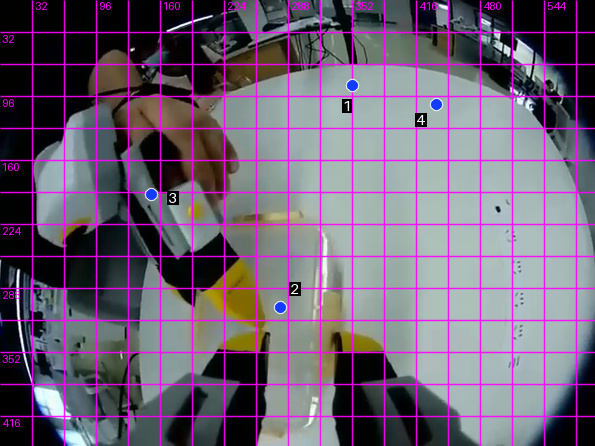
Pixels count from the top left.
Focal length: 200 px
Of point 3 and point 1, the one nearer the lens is point 3.
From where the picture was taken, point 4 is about 25.9 centimeters away.
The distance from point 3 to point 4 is 48.1 centimeters.
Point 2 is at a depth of 20.6 centimeters.
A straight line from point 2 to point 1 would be 47.2 centimeters long.
